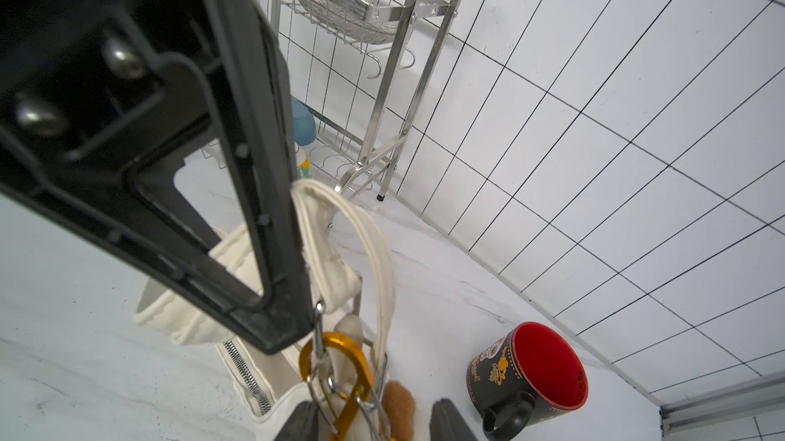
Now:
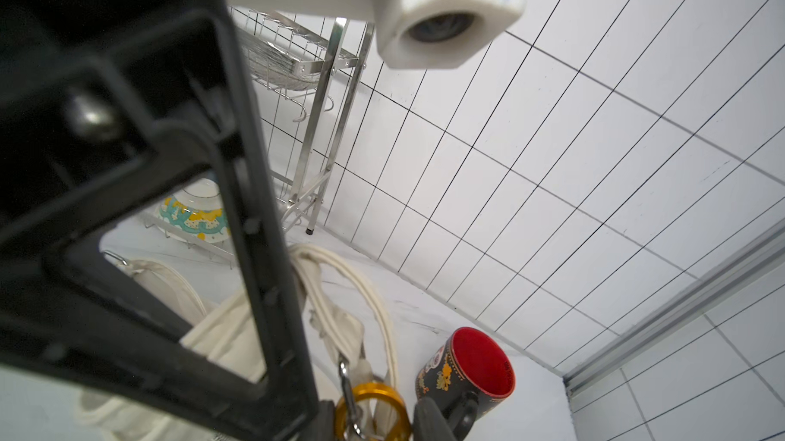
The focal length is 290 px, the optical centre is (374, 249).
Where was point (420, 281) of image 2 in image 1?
[493, 264]
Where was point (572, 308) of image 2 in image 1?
[693, 328]
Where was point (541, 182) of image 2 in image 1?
[675, 161]
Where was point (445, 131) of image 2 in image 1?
[547, 91]
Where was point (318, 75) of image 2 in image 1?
[396, 24]
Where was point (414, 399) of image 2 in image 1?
[461, 388]
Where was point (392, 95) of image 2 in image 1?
[486, 49]
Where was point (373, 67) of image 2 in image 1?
[466, 16]
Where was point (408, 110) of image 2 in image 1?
[504, 66]
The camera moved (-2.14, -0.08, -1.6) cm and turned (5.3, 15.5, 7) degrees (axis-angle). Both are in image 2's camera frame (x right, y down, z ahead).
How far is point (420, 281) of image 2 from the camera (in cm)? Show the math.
In image 1: (493, 264)
Lens distortion: small
Corrected for the turn = (493, 264) rotated by (-5.3, -15.5, -7) degrees = (412, 280)
Disparity in x = 412 − 420 = -8 px, too small to triangulate
Depth ≈ 67.8 cm
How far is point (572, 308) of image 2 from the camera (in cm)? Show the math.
In image 1: (693, 328)
Lens distortion: small
Corrected for the turn = (693, 328) rotated by (-5.3, -15.5, -7) degrees = (568, 309)
Disparity in x = 568 − 572 = -4 px, too small to triangulate
Depth ≈ 56.9 cm
